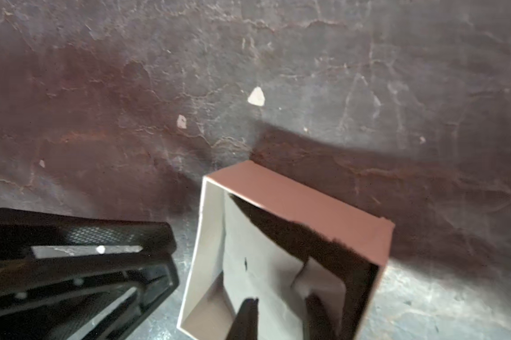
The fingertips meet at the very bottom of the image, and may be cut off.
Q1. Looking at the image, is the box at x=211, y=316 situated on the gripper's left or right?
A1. left

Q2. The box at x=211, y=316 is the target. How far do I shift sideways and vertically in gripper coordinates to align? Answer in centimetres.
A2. left 3.0cm, down 3.8cm

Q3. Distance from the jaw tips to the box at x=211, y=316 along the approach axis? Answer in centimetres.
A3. 2.8cm

